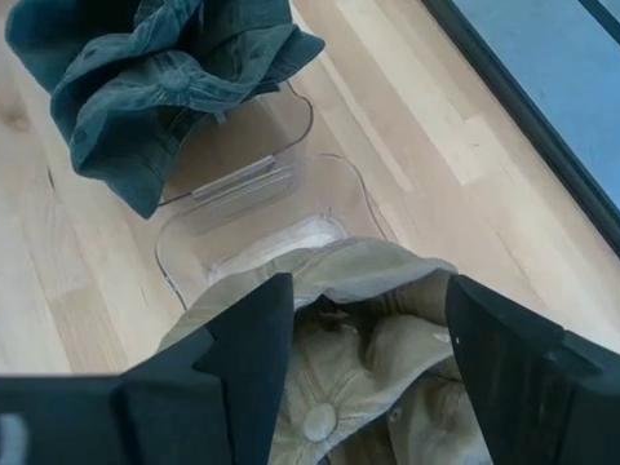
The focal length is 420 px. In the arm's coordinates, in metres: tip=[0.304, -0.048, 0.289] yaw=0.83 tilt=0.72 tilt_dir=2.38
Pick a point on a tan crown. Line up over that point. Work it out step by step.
Tan crown: pixel (361, 328)
Going straight down, the gripper lands at: (353, 347)
Offset right in the image: about 0.004 m
Offset up in the image: about 0.012 m
Image right, in the arm's axes = (cos(yaw), sin(yaw)) = (cos(0.83), sin(0.83)) = (0.675, 0.738)
Image up, in the arm's axes = (-sin(yaw), cos(yaw)) = (-0.738, 0.675)
Move = offset right * image right + offset up * image up = 0.004 * (0.675, 0.738) + 0.012 * (-0.738, 0.675) = (-0.006, 0.011) m
Target = tip + move = (0.304, -0.048) + (-0.006, 0.011) = (0.298, -0.037) m
Length of the move = sqrt((-0.006)^2 + 0.011^2) = 0.013 m
Lined up to begin with (within 0.02 m)? 0.013 < 0.02, so yes
